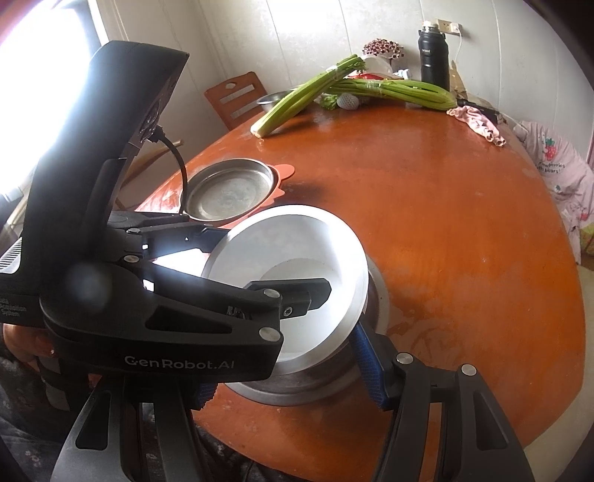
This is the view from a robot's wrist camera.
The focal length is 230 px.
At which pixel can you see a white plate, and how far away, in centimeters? (293, 255), 17.3 cm
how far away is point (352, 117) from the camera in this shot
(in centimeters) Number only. 49.4
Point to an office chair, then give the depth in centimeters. can't see any office chair
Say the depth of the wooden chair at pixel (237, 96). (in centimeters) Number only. 106.9
